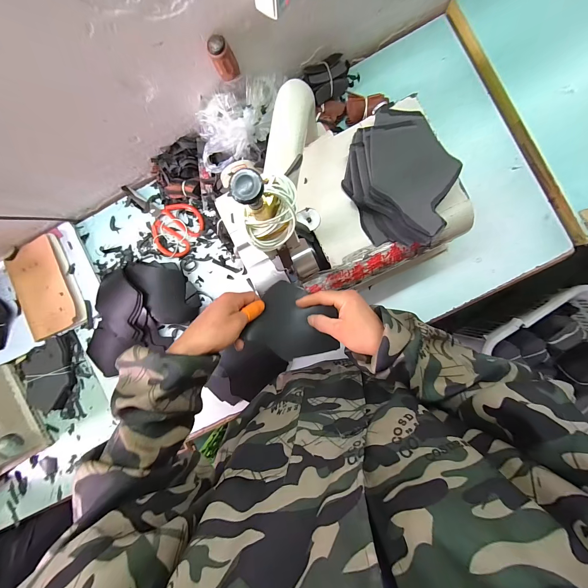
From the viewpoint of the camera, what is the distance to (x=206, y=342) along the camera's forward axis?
30.4 cm

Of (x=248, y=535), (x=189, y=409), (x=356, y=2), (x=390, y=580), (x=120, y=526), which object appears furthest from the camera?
(x=356, y=2)

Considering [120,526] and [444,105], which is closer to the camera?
[120,526]

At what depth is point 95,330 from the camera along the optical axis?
0.562 meters

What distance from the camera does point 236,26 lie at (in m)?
0.369

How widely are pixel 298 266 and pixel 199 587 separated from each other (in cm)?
33.8

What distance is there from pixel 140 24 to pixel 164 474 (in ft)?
1.753

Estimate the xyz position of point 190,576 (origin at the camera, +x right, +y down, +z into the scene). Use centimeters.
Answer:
(-7.9, 21.6, 19.6)

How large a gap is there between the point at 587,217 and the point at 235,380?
0.738m

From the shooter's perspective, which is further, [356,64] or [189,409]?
[356,64]

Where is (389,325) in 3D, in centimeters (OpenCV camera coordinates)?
(11.2, 3.7, 30.1)

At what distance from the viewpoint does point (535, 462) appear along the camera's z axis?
226mm

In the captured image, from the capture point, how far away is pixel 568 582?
5.67 inches

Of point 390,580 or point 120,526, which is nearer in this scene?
point 390,580

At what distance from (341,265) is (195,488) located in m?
0.343

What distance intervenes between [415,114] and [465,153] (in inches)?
9.12

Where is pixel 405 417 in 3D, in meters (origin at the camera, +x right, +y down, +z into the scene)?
(0.114, 0.126, 0.262)

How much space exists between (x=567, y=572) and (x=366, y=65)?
0.730m

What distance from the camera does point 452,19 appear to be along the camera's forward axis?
19.81 inches

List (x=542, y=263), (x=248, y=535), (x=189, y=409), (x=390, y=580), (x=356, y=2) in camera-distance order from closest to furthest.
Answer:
(x=390, y=580) → (x=248, y=535) → (x=189, y=409) → (x=356, y=2) → (x=542, y=263)

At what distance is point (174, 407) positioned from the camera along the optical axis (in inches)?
11.26

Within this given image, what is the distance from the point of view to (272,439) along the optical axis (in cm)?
31.5

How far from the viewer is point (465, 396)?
0.297 m
